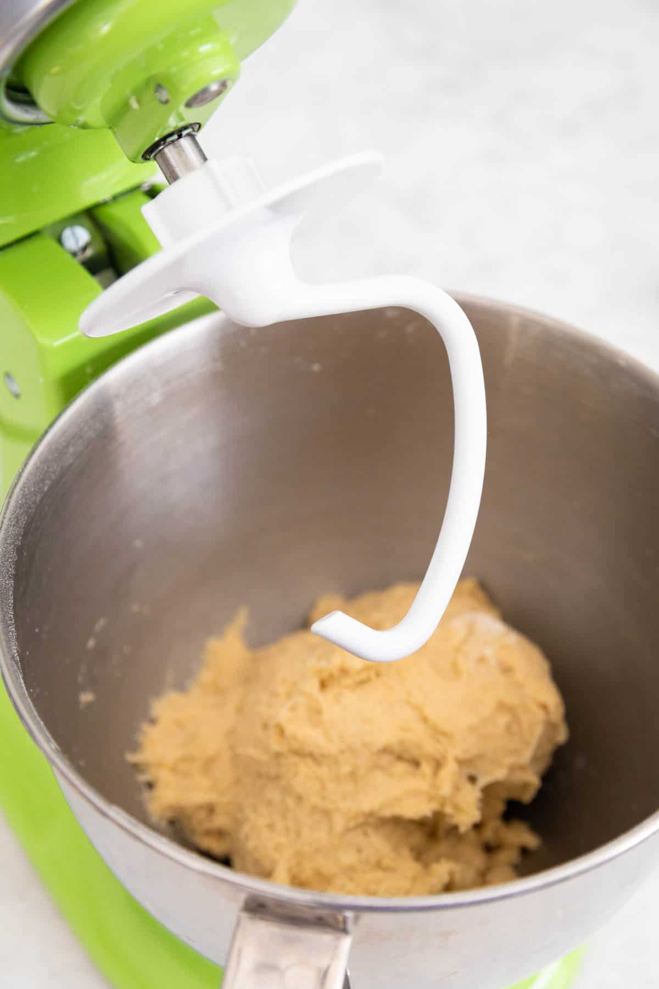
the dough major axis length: 16.0 centimeters
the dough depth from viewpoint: 52.6 centimeters
